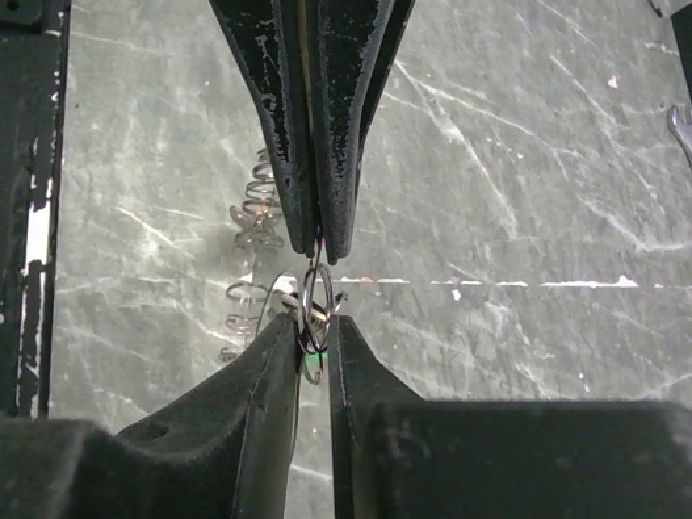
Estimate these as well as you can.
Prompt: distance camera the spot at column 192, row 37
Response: That's 35.9 centimetres.

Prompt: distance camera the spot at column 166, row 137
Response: That's 34.2 centimetres.

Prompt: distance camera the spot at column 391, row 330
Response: That's 37.7 centimetres.

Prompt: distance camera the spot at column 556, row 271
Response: That's 43.9 centimetres.

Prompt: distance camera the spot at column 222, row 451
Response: That's 6.2 centimetres.

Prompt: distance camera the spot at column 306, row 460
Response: That's 34.0 centimetres.

